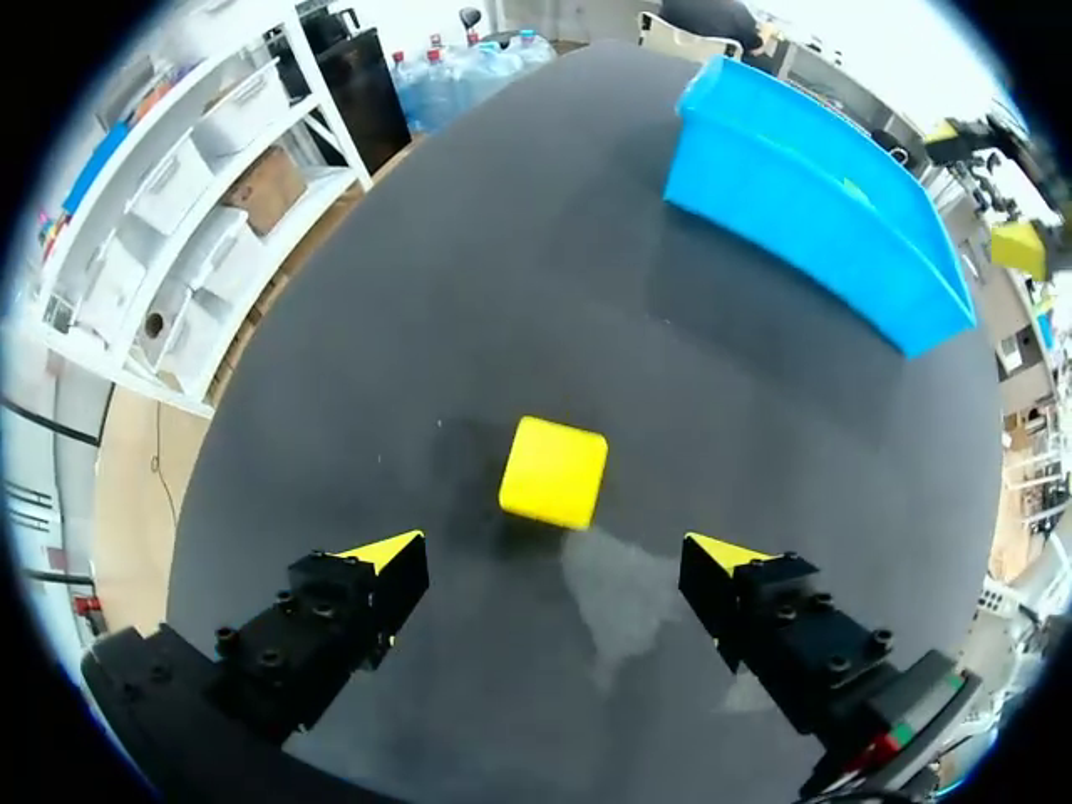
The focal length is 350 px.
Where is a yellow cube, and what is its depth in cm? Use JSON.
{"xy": [553, 474], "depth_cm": 11.4}
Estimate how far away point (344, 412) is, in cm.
14.8
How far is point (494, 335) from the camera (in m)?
0.16
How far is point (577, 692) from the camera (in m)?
0.12
